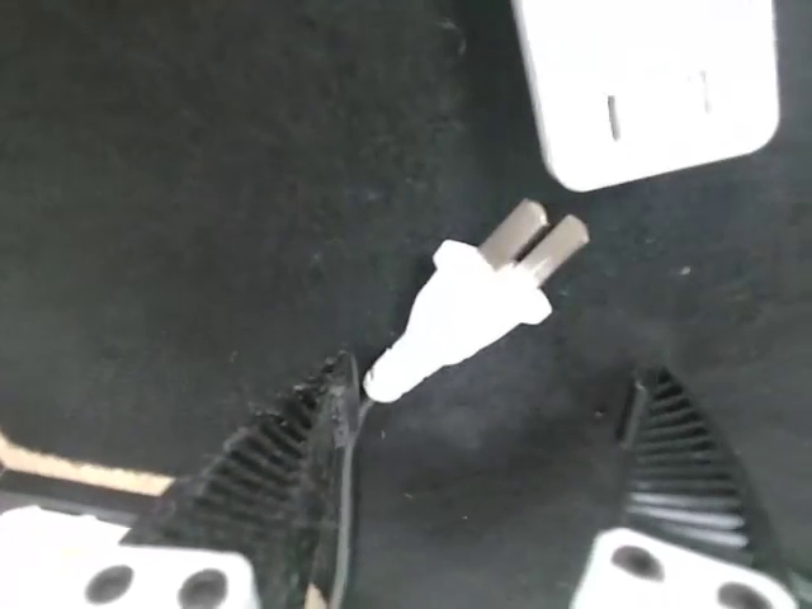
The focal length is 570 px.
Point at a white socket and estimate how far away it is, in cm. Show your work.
Position in the image: (647, 89)
Endpoints: (530, 96), (777, 83)
Apparent size = √((777 - 530)² + (96 - 83)²) = 247 px
Actual size ≈ 3.4 cm
Distance = focal length · actual size / apparent size = 570 · 3.4 / 247 = 7.8 cm
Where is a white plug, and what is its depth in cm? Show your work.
Position in the image: (489, 306)
Endpoints: (441, 245), (493, 341)
Apparent size = √((493 - 441)² + (341 - 245)²) = 109 px
Actual size ≈ 2.3 cm
Distance = focal length · actual size / apparent size = 570 · 2.3 / 109 = 12.0 cm
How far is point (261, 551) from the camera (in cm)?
8.4
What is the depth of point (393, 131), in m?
0.10
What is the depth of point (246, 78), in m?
0.10
